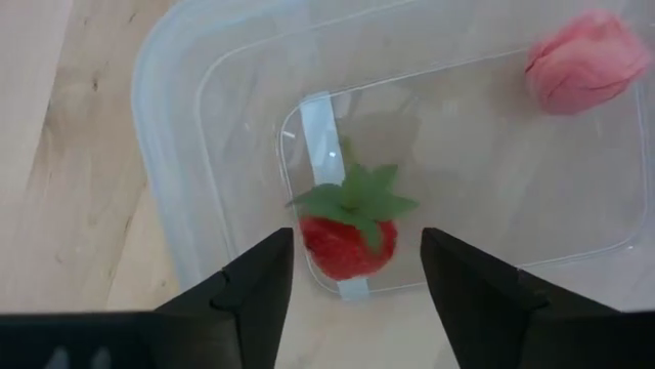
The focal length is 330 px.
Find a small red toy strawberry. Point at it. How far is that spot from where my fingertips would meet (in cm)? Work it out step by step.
Where the fingertips would meet: at (360, 245), depth: about 11.0 cm
Small red toy strawberry: at (349, 211), depth: about 11.6 cm
Ahead = object depth - fingertip depth = 11.6 - 11.0 = 0.6 cm
Right of the fingertips: about -0.3 cm
Down from the fingertips: about -1.1 cm
Total distance = sqrt(ahead^2 + right^2 + down^2) = sqrt(0.6^2 + (-0.3)^2 + (-1.1)^2) = 1.3 cm
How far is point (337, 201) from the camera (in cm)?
11.8
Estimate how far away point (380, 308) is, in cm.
13.5
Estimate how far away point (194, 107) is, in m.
0.13
